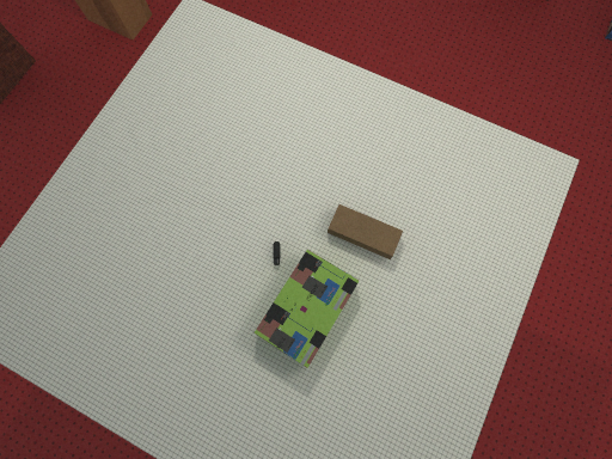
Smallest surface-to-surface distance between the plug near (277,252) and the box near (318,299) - 3.7 centimeters
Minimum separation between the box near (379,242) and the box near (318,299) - 6.2 centimeters
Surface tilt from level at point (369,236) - 0°
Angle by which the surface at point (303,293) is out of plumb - 90°
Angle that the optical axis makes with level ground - 74°
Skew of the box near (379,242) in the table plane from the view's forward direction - 64°
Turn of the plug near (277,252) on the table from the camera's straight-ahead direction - 1°
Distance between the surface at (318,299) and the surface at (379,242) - 17.0 centimeters
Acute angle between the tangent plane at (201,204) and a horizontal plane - 0°
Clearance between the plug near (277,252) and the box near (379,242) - 10.1 centimeters
